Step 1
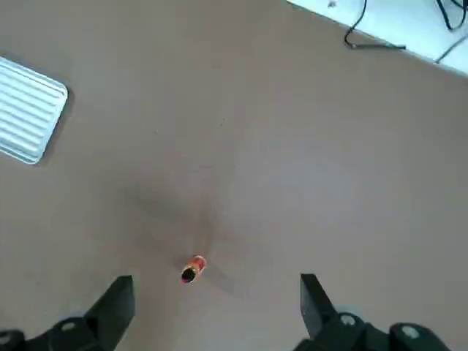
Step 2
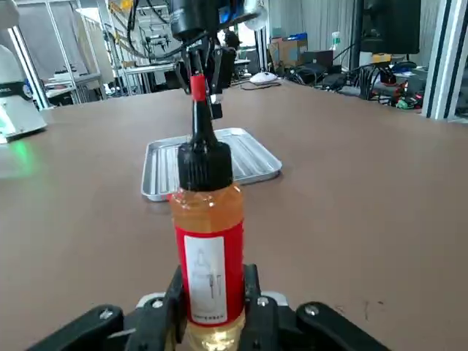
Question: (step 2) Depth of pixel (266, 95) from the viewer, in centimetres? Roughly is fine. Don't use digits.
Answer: one hundred three centimetres

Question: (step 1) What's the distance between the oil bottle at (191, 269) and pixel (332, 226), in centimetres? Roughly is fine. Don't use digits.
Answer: twenty-nine centimetres

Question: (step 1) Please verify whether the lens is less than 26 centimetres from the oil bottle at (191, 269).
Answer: no

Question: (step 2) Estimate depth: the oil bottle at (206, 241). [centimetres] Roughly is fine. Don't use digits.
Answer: eleven centimetres

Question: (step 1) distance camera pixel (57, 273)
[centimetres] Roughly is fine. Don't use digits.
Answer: sixty-four centimetres

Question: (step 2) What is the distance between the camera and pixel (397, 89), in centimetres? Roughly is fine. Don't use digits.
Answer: eighty-three centimetres

